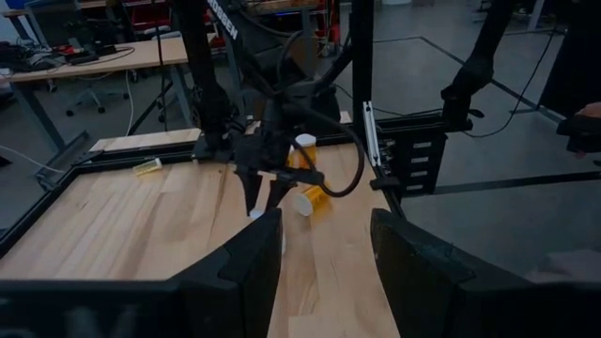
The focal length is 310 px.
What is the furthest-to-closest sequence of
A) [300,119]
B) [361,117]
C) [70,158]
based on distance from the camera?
[70,158]
[361,117]
[300,119]

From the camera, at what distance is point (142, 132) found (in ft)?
9.094

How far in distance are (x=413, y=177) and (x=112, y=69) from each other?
202.3 centimetres

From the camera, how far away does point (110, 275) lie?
1.645ft

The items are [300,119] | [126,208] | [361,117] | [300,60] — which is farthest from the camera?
[300,60]

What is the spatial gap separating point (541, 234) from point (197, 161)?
174.0cm

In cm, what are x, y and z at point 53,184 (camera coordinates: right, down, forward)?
(-59.0, 3.0, 71.4)

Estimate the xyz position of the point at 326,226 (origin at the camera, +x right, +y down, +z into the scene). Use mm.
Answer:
(43, 99, 551)

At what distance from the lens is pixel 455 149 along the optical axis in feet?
7.367

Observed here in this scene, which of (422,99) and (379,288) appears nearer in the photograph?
(379,288)

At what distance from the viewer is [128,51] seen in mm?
2255

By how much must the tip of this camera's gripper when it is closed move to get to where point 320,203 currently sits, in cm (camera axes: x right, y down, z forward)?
(2.5, 4.2, 48.5)

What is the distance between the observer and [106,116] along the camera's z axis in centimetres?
315.2

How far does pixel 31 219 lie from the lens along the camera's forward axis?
0.628 m

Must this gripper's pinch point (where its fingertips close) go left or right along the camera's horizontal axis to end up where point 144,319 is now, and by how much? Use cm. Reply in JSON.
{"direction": "left", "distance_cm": 2.8}

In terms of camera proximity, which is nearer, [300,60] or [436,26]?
[300,60]

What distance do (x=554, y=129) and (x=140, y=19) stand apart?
4043 mm

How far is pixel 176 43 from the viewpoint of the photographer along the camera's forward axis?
2328 millimetres

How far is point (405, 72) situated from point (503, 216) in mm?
2340

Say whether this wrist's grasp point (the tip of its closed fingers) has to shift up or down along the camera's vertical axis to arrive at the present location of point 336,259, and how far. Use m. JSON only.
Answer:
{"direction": "down", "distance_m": 0.123}

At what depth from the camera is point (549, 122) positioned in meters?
2.438

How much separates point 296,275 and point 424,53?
4355mm

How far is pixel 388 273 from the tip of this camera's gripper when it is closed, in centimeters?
2.7

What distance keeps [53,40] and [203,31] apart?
327.4 cm

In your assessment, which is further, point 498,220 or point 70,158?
point 70,158

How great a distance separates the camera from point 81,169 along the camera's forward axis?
0.768 m

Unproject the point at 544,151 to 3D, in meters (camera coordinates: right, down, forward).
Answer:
(1.711, -0.143, 2.128)
